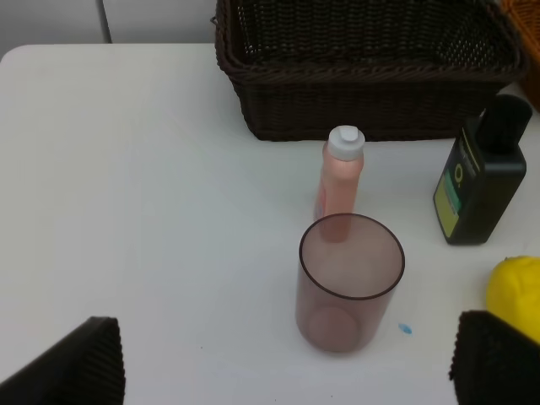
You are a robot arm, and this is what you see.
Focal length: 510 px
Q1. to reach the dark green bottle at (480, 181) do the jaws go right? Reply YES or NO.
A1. YES.

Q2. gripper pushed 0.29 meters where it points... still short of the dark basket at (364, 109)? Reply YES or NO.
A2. YES.

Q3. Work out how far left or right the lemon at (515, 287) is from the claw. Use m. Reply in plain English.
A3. Lining my fingers up with the lemon at (515, 287) takes a sideways move of 0.175 meters to the right.

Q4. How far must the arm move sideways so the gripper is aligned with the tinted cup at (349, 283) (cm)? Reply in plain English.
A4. The sideways correction needed to align the end effector with the tinted cup at (349, 283) is 5.3 centimeters to the right.

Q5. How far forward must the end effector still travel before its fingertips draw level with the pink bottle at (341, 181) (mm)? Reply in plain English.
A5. Ignoring sideways offset, the pink bottle at (341, 181) is ahead of the fingertips along the approach axis by 276 millimeters.

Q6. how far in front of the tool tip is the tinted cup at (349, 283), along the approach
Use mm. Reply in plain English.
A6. In the pointing direction, the distance still to close between the jaws and the tinted cup at (349, 283) is 221 millimeters.

